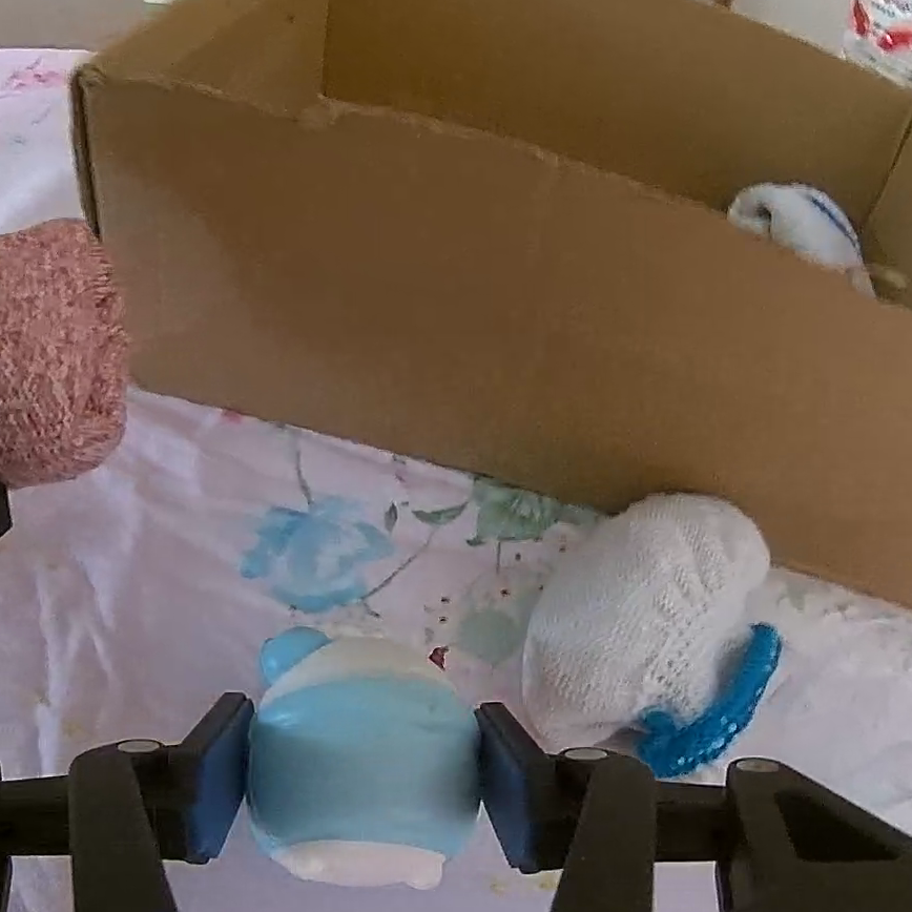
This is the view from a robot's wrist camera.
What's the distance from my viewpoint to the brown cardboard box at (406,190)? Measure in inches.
Its depth is about 6.0 in.

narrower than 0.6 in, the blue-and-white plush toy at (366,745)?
No

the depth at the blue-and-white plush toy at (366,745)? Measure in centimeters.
The blue-and-white plush toy at (366,745) sits about 11.7 cm away.

